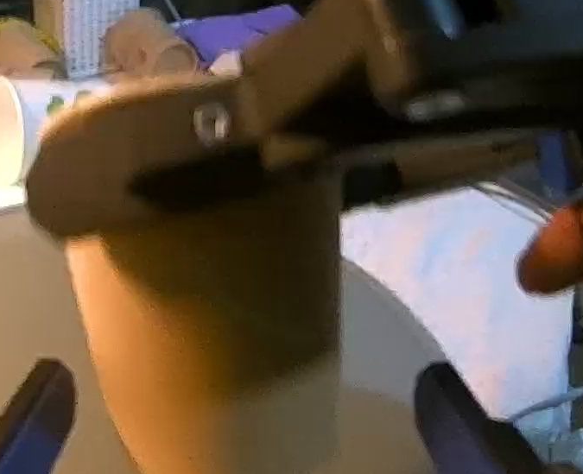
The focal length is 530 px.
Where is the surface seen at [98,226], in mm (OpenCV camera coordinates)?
(-31, -2, 83)

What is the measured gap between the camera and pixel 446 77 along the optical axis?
0.136ft

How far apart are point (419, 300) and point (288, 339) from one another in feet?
0.681

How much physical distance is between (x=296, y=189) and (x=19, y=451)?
2.75 inches

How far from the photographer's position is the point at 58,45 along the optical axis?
491mm

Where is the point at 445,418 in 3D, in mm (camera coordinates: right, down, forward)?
(33, 38, 103)

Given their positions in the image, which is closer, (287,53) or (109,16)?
(287,53)

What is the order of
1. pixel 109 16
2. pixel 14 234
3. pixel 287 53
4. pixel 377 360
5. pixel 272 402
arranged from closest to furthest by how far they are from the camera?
pixel 287 53 < pixel 272 402 < pixel 377 360 < pixel 14 234 < pixel 109 16

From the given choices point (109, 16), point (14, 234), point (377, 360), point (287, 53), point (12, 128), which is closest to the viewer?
point (287, 53)

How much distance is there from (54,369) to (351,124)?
8.5cm

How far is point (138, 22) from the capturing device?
49.9 centimetres

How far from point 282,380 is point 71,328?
0.157 metres

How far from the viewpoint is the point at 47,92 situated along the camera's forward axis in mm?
313

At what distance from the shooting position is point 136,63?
1.619 feet

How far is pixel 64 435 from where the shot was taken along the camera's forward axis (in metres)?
0.104

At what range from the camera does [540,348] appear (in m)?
0.274

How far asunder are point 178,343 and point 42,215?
3.3cm

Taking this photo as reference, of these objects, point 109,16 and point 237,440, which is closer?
point 237,440

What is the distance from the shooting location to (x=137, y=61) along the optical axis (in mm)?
490

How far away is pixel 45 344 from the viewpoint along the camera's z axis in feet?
0.693

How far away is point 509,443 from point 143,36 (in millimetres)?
502

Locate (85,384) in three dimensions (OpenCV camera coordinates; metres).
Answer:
(-0.083, 0.061, 0.198)

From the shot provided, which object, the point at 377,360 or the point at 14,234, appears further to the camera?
the point at 14,234
